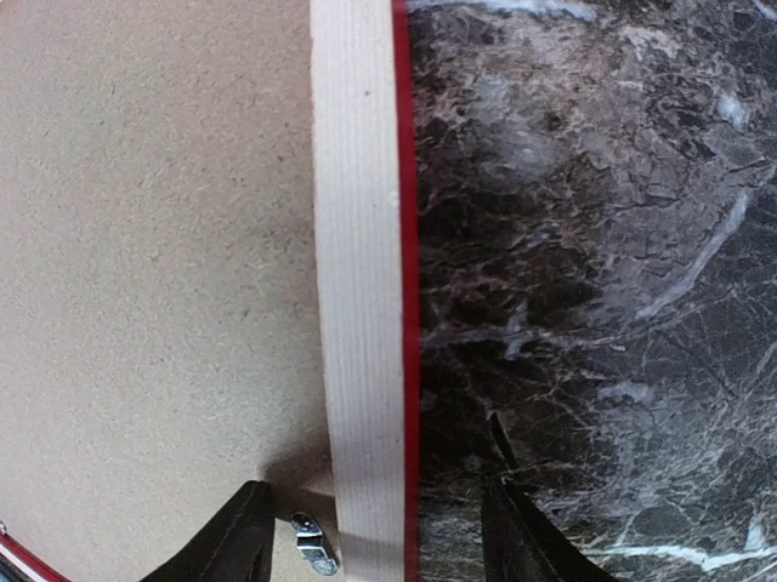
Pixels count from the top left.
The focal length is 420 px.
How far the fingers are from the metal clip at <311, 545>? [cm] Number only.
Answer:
2.9
